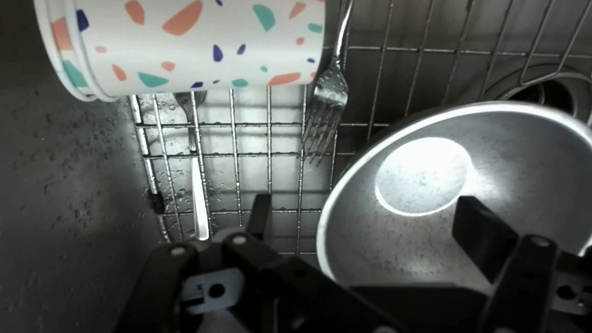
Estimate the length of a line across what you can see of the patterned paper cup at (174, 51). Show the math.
Real span ≈ 12.2 cm
Opposite edges: (46, 51), (322, 51)
Span in the image = 322 − 46 = 276 px
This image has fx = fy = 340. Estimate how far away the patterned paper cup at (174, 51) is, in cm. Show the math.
Distance = focal length × real span / span in the image = 340 × 12.2 / 276 = 15.0 cm
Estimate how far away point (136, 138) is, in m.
0.265
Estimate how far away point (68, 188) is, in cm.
20.2
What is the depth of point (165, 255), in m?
0.104
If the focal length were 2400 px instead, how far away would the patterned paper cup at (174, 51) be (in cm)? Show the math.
Distance = focal length × real span / span in the image = 2400 × 12.2 / 276 = 106.1 cm
